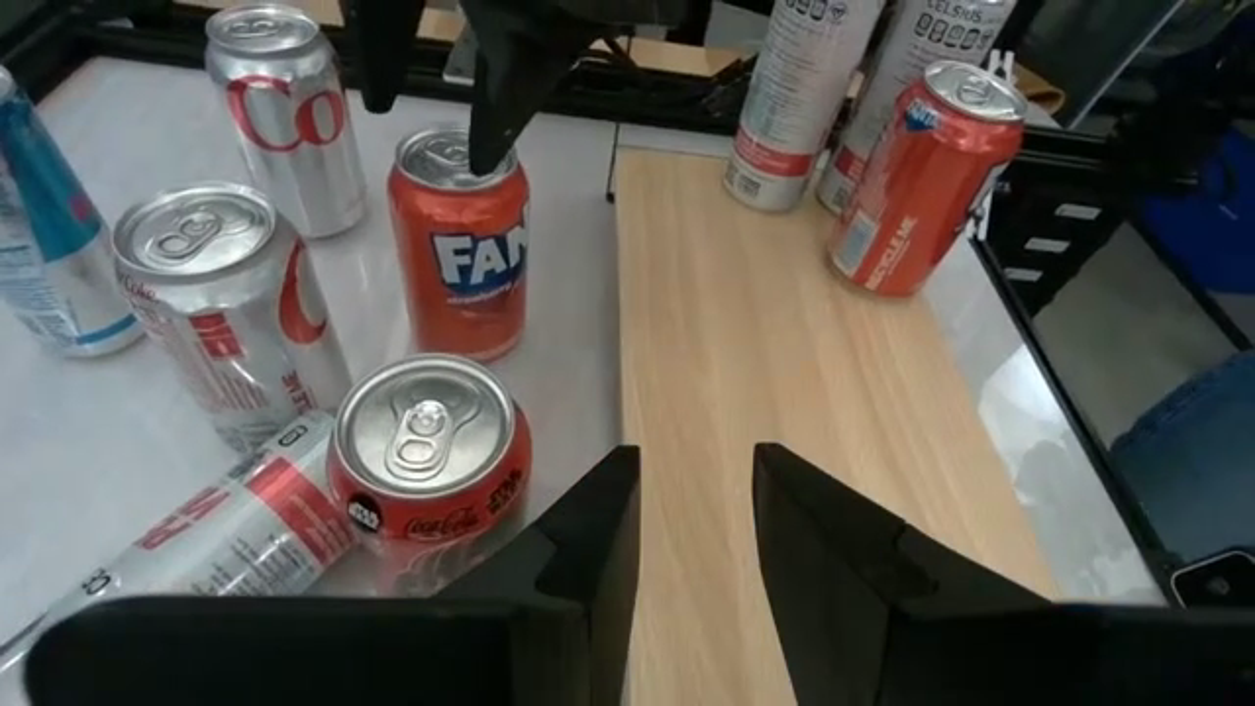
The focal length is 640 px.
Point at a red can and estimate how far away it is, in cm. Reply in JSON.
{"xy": [952, 138], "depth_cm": 30.6}
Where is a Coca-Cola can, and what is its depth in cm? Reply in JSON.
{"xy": [428, 457], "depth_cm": 19.5}
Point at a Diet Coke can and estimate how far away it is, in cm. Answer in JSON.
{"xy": [250, 540], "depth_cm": 23.5}
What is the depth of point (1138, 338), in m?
1.831
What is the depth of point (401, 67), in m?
0.283
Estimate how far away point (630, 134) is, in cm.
55.0
